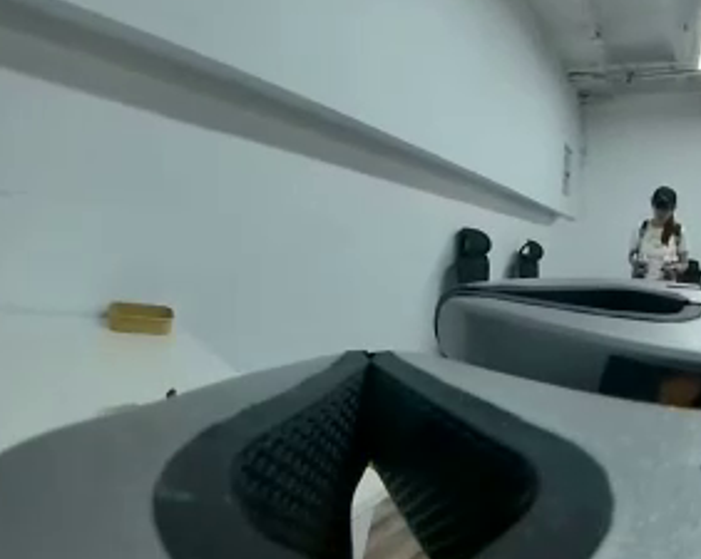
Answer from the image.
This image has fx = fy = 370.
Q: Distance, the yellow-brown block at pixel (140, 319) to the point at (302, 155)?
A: ~0.78 metres
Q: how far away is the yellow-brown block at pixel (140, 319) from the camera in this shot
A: ~0.93 metres
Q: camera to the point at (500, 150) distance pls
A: ~2.22 metres
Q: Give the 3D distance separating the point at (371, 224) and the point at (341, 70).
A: ~0.71 metres
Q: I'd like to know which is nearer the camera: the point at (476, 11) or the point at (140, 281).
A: the point at (140, 281)
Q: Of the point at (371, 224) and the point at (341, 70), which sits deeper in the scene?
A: the point at (371, 224)
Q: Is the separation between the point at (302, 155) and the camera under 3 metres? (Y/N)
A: Y
